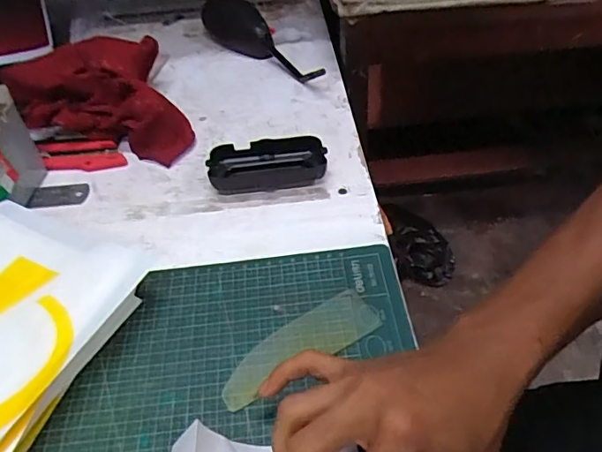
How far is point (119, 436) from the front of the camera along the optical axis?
0.342 meters

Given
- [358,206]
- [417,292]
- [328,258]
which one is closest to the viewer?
[328,258]

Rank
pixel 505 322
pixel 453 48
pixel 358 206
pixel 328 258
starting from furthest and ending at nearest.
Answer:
pixel 453 48, pixel 358 206, pixel 328 258, pixel 505 322

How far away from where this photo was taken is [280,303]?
0.409 meters

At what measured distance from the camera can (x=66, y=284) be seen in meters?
0.396

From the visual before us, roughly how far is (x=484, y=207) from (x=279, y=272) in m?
1.253

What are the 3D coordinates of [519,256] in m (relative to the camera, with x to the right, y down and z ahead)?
(0.576, 0.080, 1.373)

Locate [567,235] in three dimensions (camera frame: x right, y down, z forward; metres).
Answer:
(0.190, 0.007, 0.371)

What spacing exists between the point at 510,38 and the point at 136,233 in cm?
52.8

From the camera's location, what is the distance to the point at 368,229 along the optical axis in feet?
1.517

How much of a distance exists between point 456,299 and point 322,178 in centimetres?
89.5

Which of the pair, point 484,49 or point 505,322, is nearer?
point 505,322

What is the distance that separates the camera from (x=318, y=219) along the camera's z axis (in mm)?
480

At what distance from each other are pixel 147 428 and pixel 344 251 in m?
0.202

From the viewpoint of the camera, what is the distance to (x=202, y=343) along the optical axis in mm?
388

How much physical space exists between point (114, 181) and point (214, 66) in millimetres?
268

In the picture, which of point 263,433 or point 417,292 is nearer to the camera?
point 263,433

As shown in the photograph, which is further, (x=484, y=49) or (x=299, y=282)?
(x=484, y=49)

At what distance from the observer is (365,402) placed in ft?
0.908

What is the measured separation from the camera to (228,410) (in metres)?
0.349

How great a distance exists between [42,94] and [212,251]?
0.308 metres

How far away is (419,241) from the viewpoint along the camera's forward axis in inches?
53.09

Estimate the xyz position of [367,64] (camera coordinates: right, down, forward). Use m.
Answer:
(0.086, -0.208, 0.672)
